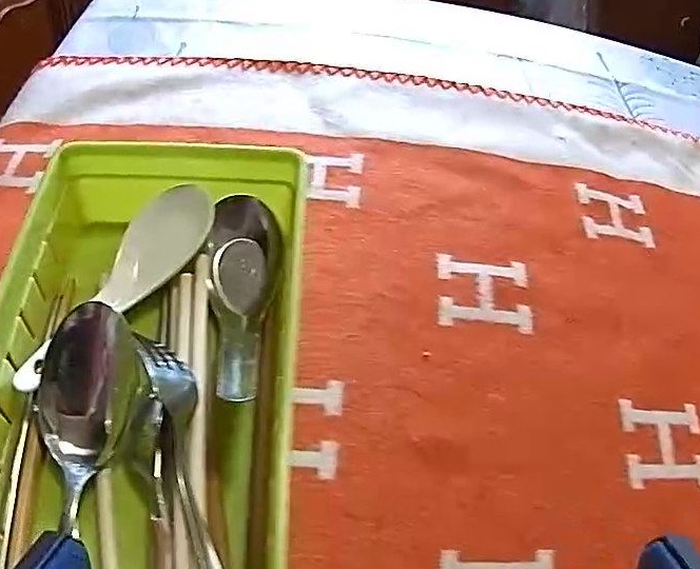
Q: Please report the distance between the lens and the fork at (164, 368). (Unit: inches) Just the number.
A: 9.2
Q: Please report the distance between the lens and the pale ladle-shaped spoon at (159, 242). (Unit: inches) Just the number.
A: 11.2
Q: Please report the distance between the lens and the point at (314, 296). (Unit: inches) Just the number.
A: 11.7
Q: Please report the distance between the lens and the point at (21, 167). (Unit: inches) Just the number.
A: 13.0
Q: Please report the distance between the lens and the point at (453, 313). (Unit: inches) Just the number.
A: 11.8
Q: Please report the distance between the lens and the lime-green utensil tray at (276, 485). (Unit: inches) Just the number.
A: 7.6
